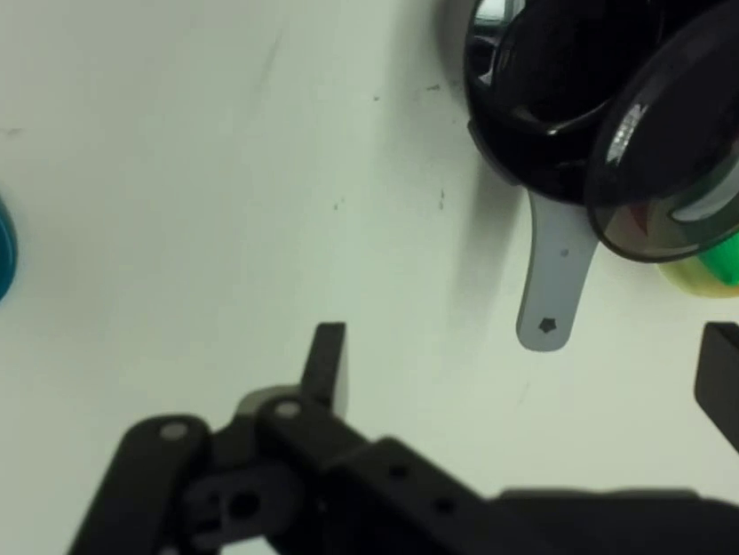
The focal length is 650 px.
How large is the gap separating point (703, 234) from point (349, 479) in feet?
0.768

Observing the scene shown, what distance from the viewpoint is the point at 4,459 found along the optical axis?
404mm

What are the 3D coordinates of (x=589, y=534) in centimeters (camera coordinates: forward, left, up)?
(8.7, -3.0, -3.5)

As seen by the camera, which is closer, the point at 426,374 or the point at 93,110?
the point at 93,110

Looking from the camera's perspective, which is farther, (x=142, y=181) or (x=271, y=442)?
(x=142, y=181)

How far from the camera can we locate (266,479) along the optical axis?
0.115 m

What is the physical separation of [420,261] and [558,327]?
9.2cm

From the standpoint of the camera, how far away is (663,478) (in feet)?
1.390

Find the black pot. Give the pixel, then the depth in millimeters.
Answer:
(566,48), 299 millimeters

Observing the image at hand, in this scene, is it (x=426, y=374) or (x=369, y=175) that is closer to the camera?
(x=369, y=175)

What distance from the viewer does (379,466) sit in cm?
9.4

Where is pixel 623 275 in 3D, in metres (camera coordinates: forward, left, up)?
(0.360, -0.143, 0.001)

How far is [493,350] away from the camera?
1.245 feet

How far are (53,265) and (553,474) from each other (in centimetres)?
32.3

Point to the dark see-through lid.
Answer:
[717, 125]

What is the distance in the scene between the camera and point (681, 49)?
213 mm

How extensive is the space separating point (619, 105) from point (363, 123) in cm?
13.3

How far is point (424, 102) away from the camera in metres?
0.315

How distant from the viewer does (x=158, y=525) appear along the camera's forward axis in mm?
89
